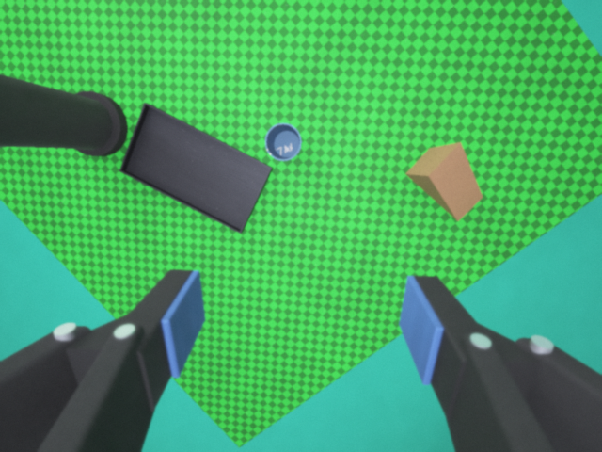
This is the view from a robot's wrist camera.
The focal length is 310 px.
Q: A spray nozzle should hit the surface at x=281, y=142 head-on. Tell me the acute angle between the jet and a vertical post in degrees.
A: 0
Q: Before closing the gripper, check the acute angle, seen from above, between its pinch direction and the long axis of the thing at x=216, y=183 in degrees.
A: 26
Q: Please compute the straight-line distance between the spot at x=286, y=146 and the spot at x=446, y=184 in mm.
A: 214
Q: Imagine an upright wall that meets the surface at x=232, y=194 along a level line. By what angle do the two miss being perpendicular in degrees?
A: 0
